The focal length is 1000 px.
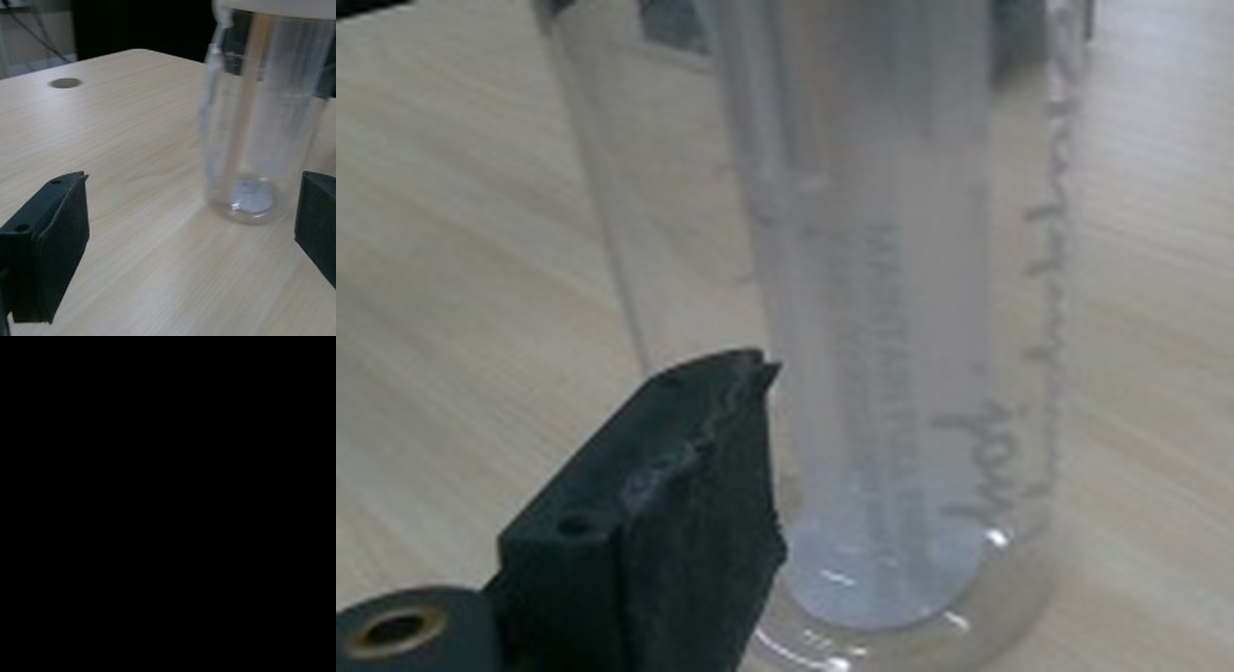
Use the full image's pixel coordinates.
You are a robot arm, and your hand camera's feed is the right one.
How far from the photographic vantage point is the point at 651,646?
0.239 feet

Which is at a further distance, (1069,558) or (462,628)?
(1069,558)

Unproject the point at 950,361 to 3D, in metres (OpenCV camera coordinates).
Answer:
(0.024, 0.004, 0.140)

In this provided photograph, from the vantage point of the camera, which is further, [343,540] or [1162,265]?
[1162,265]

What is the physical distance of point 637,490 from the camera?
0.075m

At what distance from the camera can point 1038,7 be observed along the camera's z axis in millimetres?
120

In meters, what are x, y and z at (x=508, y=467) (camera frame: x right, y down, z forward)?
(-0.062, 0.030, 0.248)

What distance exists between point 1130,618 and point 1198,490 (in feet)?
0.131

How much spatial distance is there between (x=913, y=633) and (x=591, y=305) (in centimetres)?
16.4

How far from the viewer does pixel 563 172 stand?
386mm

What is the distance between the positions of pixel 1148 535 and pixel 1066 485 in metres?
0.023

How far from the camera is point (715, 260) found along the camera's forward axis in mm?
136

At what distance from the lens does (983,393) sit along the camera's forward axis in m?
0.145

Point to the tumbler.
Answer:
[849,209]

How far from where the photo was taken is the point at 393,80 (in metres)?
0.490

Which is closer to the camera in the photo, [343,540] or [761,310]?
[761,310]

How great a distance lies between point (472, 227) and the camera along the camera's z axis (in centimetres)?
35.6

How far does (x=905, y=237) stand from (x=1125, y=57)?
0.343 metres
